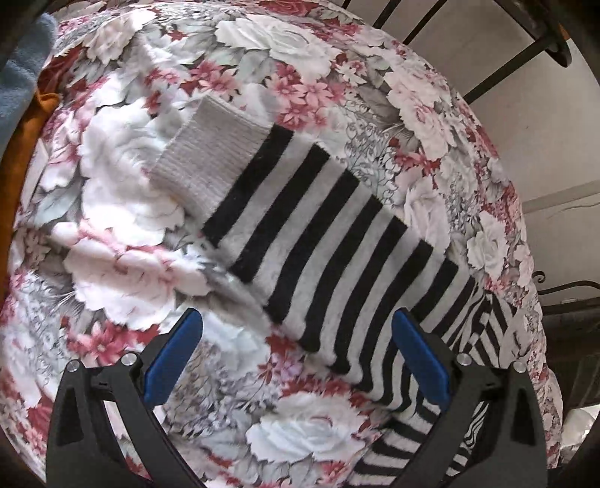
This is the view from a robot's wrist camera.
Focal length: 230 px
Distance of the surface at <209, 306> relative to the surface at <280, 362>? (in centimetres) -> 5.1
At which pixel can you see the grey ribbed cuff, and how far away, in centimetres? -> <210, 158>, 10.1cm
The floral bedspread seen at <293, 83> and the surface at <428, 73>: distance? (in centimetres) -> 19.3
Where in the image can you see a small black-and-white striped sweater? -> <330, 255>
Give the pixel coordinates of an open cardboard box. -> No open cardboard box in this image.
